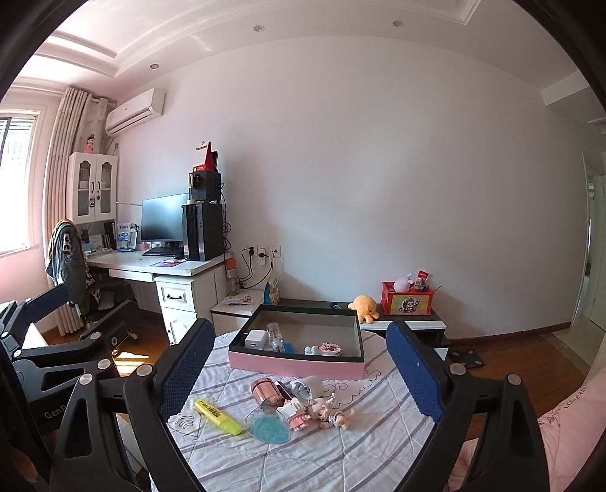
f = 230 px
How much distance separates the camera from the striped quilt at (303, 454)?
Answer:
0.25 m
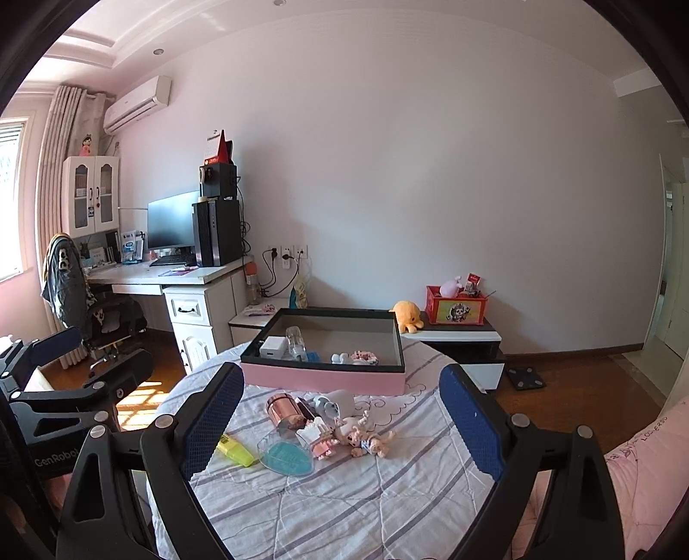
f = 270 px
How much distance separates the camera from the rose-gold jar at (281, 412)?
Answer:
0.33 m
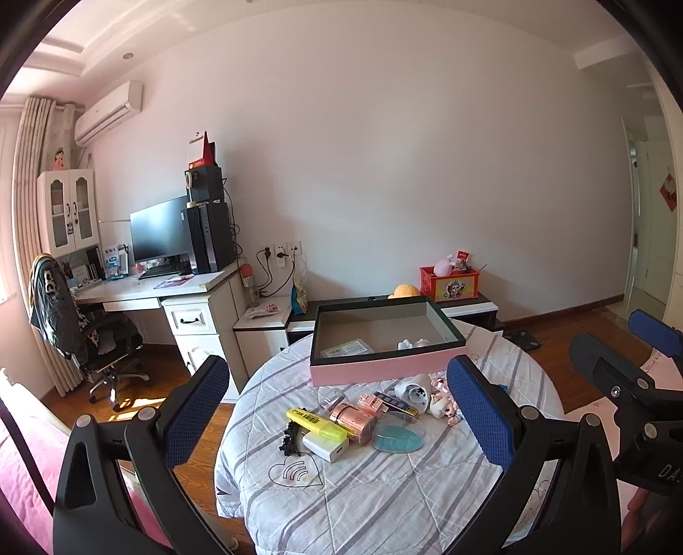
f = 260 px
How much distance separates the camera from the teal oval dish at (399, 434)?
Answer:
0.31 m
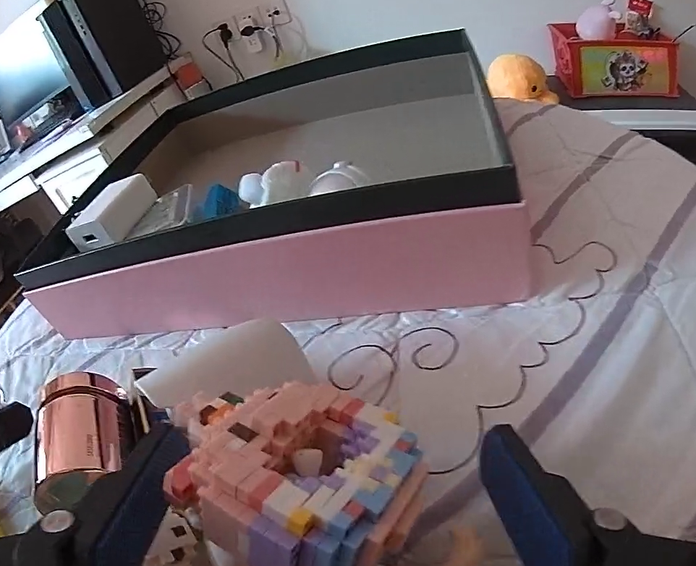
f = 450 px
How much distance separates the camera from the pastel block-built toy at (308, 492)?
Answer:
0.08 m
